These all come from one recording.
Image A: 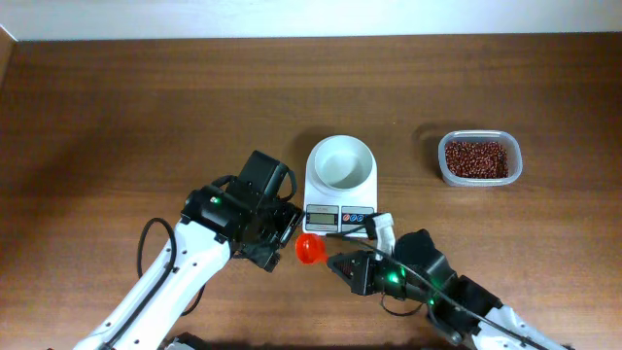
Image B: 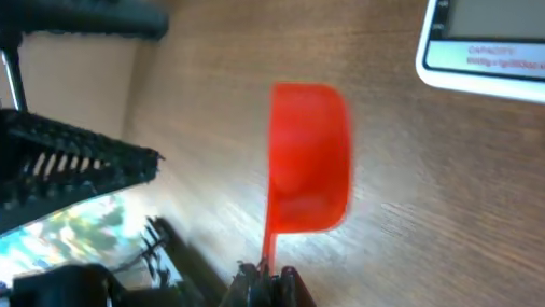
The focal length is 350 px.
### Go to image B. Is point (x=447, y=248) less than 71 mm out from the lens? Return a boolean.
False

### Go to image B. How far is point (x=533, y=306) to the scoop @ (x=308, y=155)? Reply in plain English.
Close to 120 mm.

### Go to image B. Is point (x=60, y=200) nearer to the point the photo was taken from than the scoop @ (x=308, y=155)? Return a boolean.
False

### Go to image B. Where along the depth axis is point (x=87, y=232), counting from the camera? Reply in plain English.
Roughly 2401 mm from the viewpoint.

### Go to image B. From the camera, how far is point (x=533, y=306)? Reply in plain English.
Its depth is about 142 mm.

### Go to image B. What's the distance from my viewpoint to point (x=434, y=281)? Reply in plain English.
About 177 mm from the camera.

